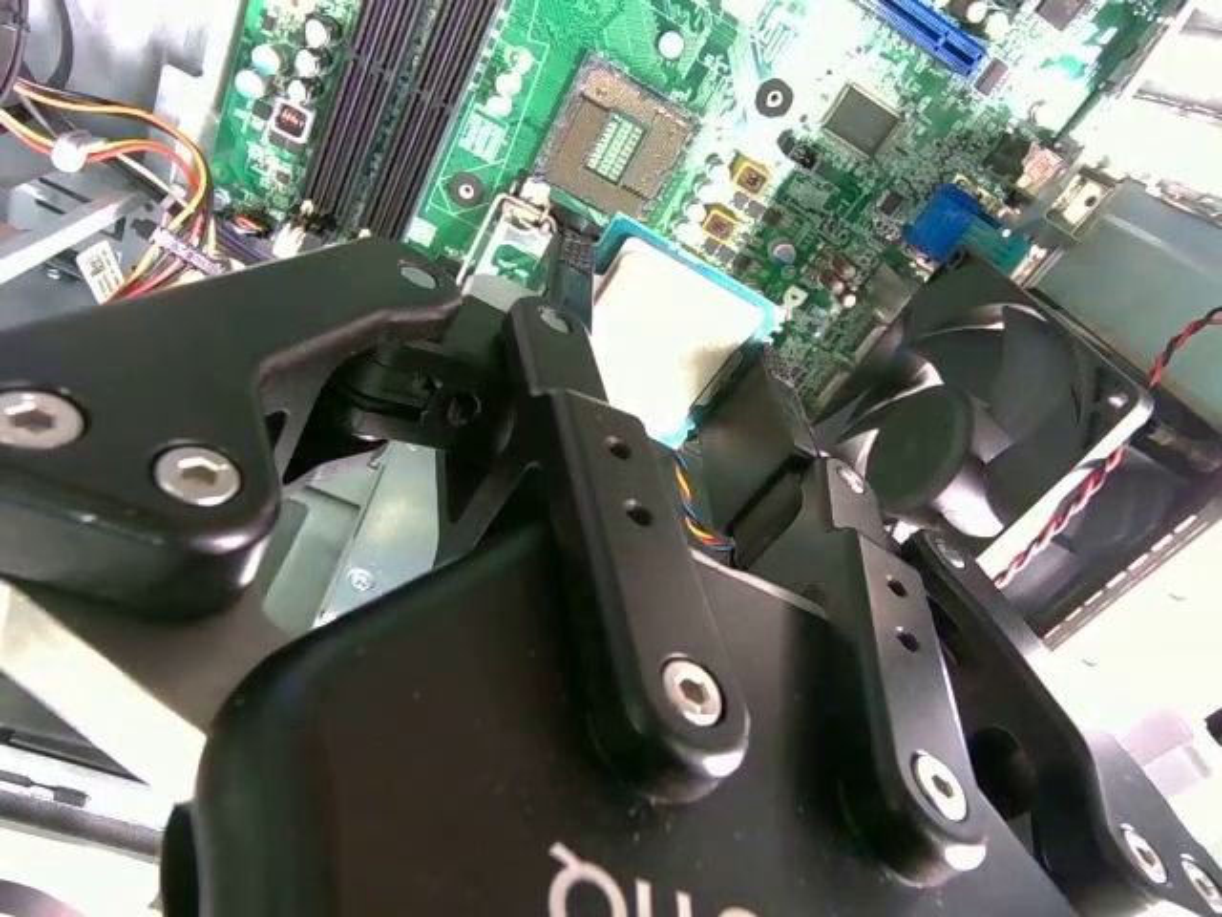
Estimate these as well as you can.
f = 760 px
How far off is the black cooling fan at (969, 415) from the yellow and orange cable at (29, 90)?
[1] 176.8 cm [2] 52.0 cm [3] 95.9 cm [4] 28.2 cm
[4] 28.2 cm
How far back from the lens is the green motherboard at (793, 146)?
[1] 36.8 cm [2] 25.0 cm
[2] 25.0 cm
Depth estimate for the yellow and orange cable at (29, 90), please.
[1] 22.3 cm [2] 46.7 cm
[1] 22.3 cm
